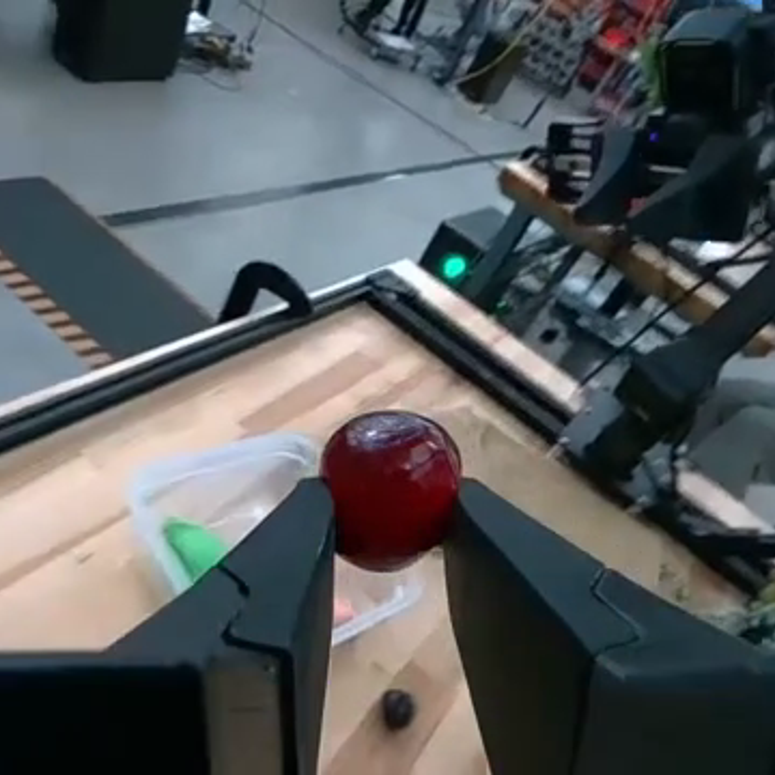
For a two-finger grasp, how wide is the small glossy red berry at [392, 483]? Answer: 1.9 cm
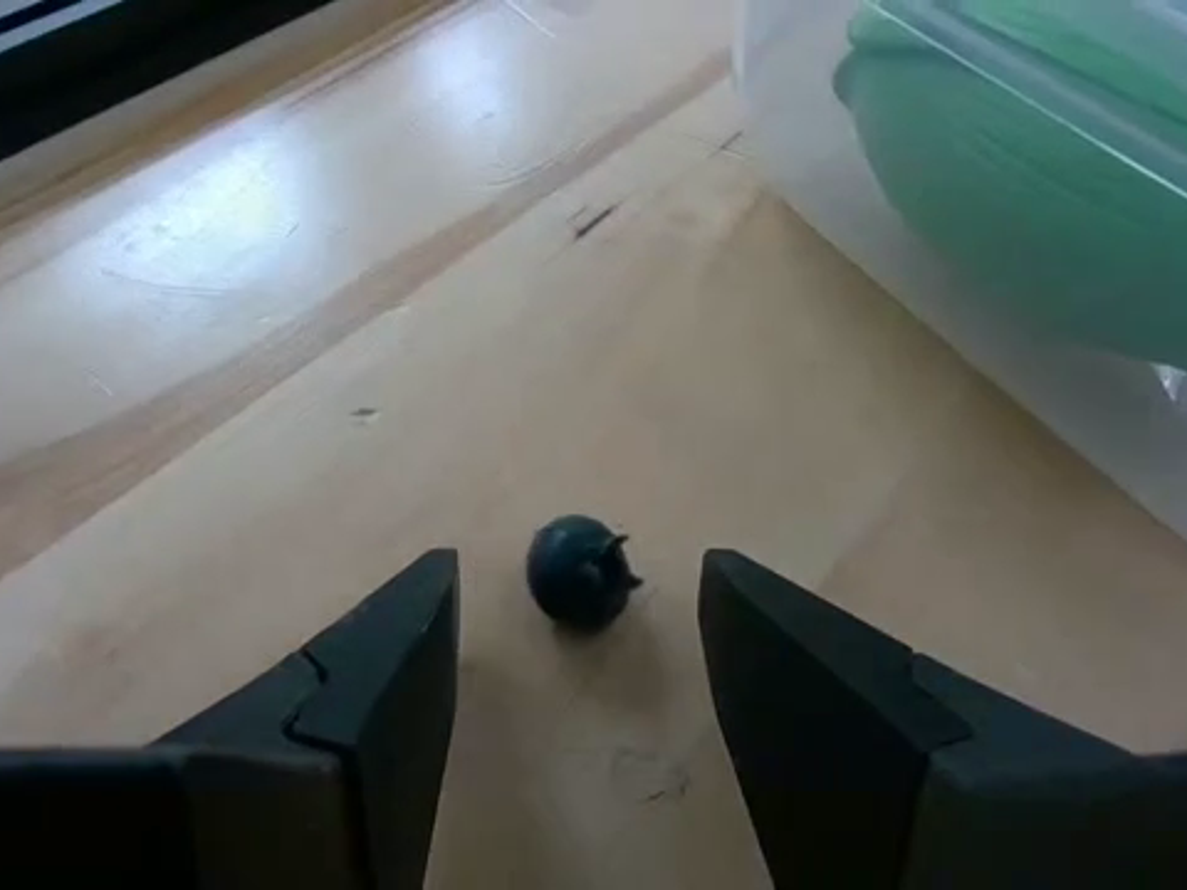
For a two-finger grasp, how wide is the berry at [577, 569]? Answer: 1.6 cm
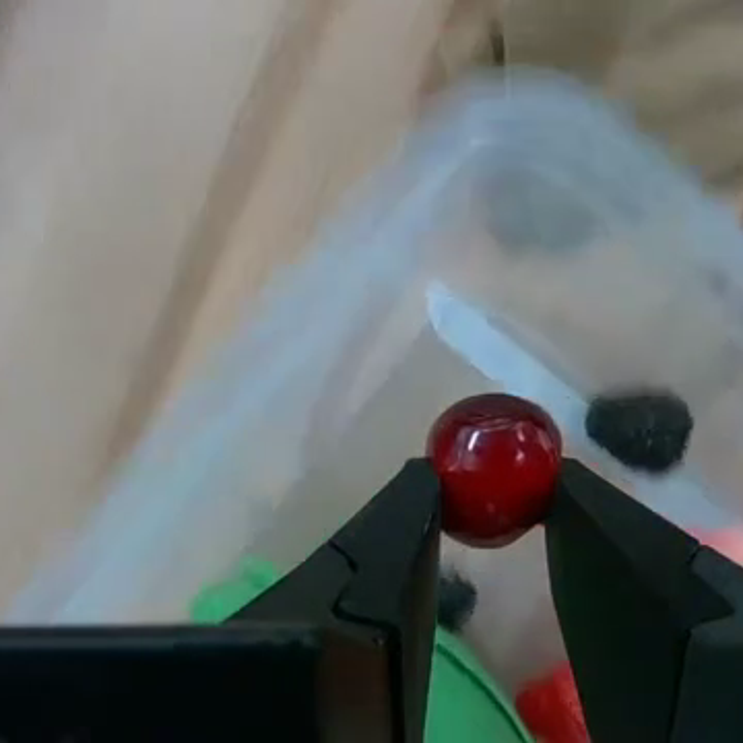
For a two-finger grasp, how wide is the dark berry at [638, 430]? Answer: 2.7 cm
